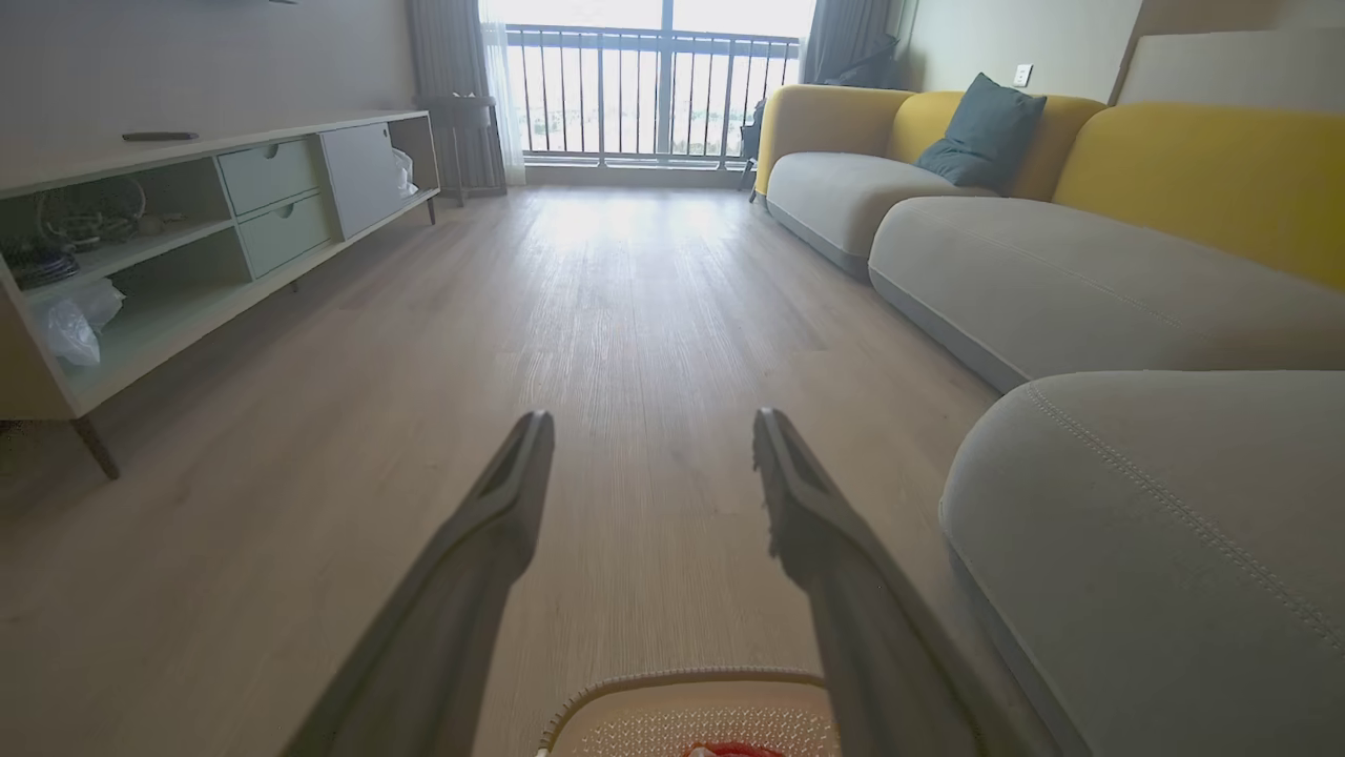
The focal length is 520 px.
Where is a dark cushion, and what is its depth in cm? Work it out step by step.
Location: (978, 154)
Edges: (957, 185), (1006, 87)
Size in the image = √((1006 − 957)² + (185 − 87)²) = 110 px
Real size ≈ 37.7 cm
Depth = focal length × real size ÷ size in the image = 520 × 37.7 ÷ 110 = 178.2 cm
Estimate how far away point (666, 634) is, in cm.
65.2
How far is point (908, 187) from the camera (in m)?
1.67
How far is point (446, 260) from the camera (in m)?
1.92
